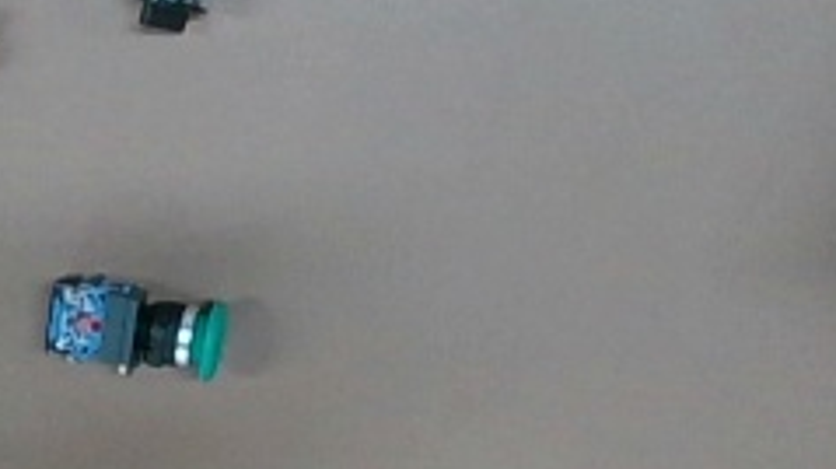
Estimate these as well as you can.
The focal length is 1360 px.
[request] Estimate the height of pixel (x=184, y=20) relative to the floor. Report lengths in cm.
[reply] It's 1.9 centimeters up.
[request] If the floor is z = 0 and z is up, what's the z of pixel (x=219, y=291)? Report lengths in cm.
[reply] Its height is 0.0 centimeters.
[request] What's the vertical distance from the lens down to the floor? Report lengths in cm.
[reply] It's 61.9 centimeters up.
